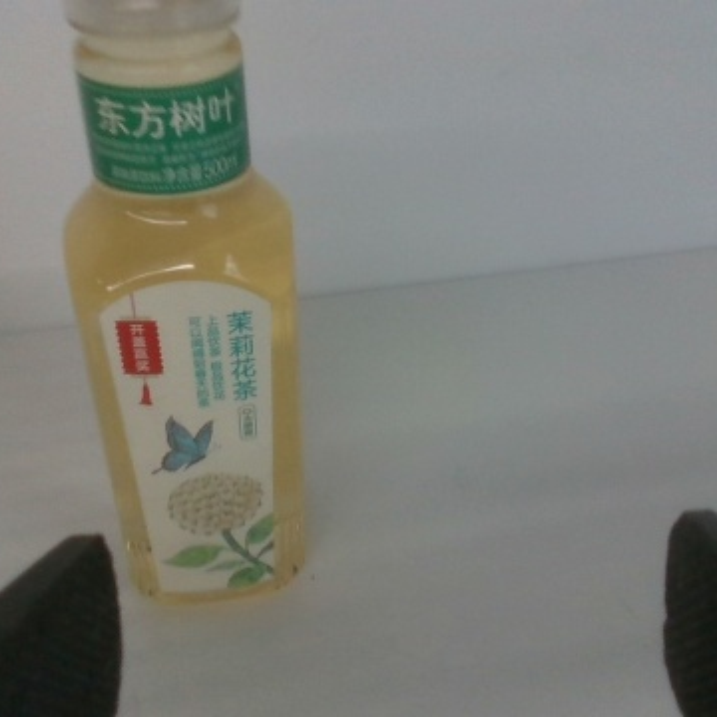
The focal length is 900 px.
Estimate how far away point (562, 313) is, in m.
0.45
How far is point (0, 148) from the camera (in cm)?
36.7
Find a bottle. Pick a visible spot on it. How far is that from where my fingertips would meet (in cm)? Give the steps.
Where the fingertips would meet: at (406, 579), depth ~ 11.9 cm
Bottle: at (180, 228), depth ~ 22.1 cm
Forward = object depth - fingertip depth = 22.1 - 11.9 = 10.2 cm
Right of the fingertips ~ -5.2 cm
Down from the fingertips ~ -6.2 cm
Straight-line distance = sqrt(forward**2 + right**2 + down**2) = sqrt(10.2**2 + (-5.2)**2 + (-6.2)**2) = 13.0 cm
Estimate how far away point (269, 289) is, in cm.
23.3
